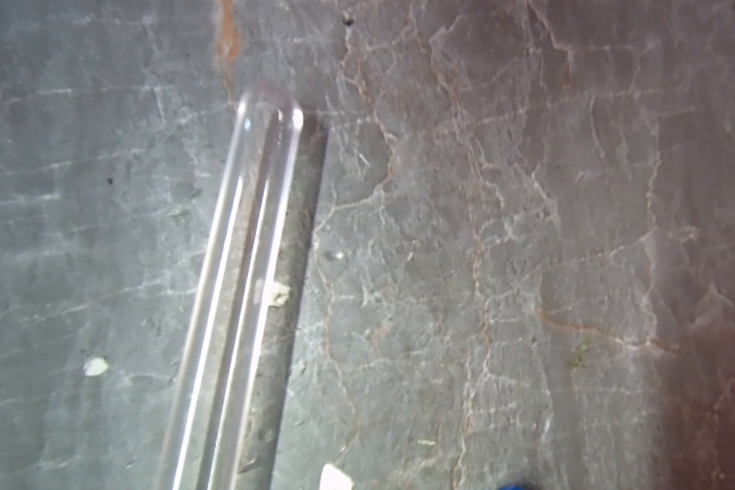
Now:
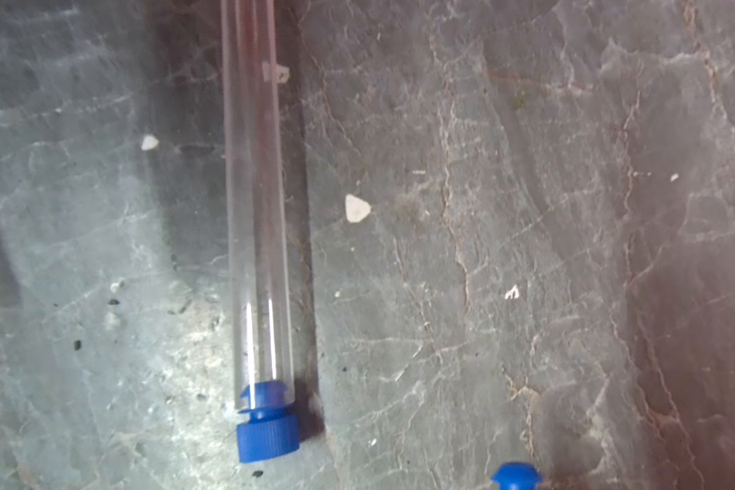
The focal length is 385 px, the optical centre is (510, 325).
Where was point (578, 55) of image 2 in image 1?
[666, 303]
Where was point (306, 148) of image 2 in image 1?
[287, 394]
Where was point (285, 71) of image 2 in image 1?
[283, 291]
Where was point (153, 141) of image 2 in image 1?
[101, 366]
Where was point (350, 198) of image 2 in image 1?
[328, 469]
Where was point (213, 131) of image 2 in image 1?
[177, 360]
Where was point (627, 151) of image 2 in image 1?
[715, 442]
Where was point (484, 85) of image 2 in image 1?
[534, 333]
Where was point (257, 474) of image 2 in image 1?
out of view
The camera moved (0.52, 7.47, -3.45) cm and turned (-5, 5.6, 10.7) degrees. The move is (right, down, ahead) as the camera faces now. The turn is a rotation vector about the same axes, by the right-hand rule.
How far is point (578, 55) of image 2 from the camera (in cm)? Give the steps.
Same point in image 1: (666, 303)
Lens distortion: small, but non-square pixels can throw off triangulation
Depth ≈ 15.0 cm
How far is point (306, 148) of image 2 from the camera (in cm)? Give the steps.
Same point in image 1: (287, 394)
Lens distortion: small, but non-square pixels can throw off triangulation
Depth ≈ 12.9 cm
